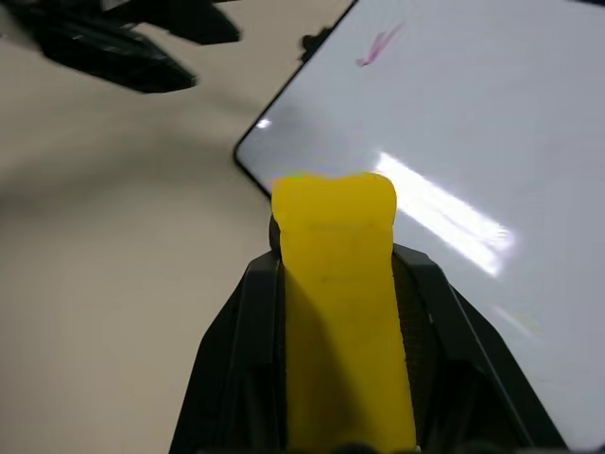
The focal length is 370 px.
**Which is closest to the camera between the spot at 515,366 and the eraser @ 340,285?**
The spot at 515,366.

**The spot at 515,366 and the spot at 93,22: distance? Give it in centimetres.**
20.5 cm.

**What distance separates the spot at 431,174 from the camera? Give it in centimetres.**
21.1 cm.

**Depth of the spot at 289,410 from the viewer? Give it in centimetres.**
7.2 cm.

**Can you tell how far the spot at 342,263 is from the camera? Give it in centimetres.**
8.6 cm.

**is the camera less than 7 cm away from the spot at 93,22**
Nope.

